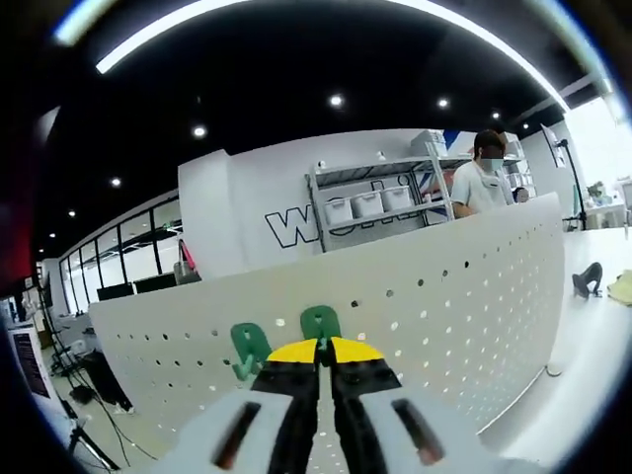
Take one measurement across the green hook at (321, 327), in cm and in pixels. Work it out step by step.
Real size ≈ 2.5 cm
Endpoints: (302, 332), (338, 323)
Size in pixels = √((338 - 302)² + (332 - 323)²) = 37 px
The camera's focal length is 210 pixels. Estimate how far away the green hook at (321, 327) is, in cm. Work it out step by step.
Depth = focal length × real size / size in pixels = 210 × 2.5 / 37 = 14.2 cm
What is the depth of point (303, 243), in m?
2.545
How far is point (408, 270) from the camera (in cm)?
13.8
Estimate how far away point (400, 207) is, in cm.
206.6
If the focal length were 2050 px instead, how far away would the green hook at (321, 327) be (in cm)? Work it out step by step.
Depth = focal length × real size / size in pixels = 2050 × 2.5 / 37 = 138.5 cm
